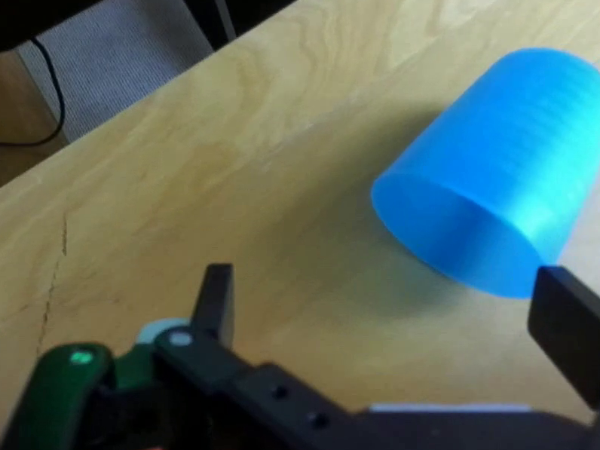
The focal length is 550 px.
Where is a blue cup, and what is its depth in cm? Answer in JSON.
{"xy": [481, 191], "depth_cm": 18.6}
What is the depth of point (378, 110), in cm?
27.9
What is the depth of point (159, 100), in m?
0.30
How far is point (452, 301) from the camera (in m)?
0.25
